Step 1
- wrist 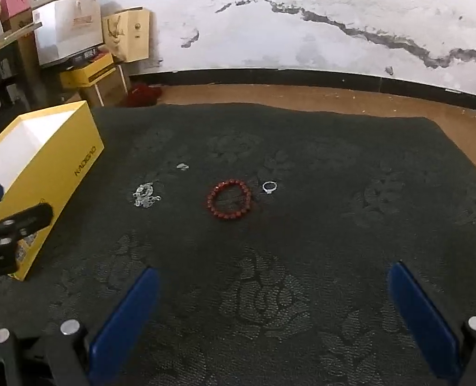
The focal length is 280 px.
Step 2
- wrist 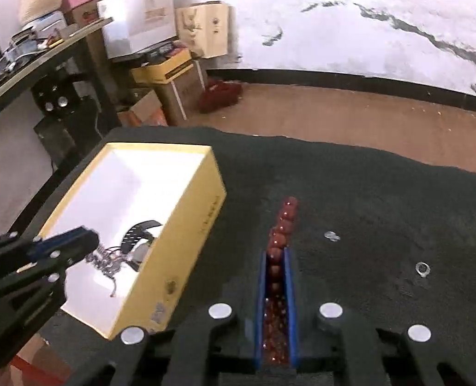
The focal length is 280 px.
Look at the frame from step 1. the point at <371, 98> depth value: 56.7 inches
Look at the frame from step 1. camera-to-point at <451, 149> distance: 15.8 inches
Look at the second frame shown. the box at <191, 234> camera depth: 15.7 inches
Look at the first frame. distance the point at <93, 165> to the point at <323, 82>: 57.5 inches
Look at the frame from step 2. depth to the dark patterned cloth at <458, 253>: 12.4 inches
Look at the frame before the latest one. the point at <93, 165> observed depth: 18.8 inches
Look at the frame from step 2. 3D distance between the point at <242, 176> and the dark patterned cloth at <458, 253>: 15.6 inches
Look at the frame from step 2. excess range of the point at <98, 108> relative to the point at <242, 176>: 25.8 inches
